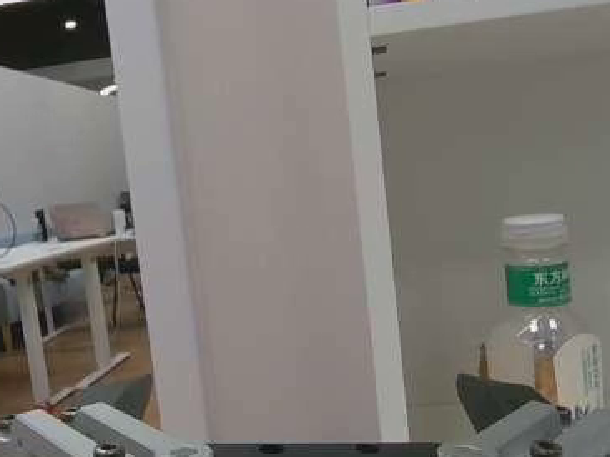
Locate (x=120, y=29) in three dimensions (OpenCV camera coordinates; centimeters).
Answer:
(-19.1, -20.6, 66.8)

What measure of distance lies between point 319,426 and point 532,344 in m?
0.330

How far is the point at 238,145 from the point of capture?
67.4 centimetres

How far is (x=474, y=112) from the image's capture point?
24.82 inches

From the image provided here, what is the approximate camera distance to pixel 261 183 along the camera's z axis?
67.5cm

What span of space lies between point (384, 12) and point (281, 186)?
29.5 centimetres

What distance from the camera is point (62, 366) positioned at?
12.403 feet

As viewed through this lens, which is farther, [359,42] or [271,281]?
[271,281]

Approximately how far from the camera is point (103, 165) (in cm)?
666.8

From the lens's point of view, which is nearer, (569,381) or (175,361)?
(569,381)

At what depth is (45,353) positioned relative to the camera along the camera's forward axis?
408.9 centimetres

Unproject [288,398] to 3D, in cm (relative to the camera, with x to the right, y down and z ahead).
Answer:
(-1.8, 18.1, 69.6)

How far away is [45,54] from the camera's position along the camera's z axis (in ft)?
21.857

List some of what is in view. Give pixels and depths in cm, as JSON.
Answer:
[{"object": "bottle", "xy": [541, 329], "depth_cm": 42.5}]

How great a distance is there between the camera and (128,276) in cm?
555.3

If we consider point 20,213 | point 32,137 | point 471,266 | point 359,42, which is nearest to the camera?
point 359,42

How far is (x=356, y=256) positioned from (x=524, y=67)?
9.43 inches

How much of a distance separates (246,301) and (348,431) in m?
0.174
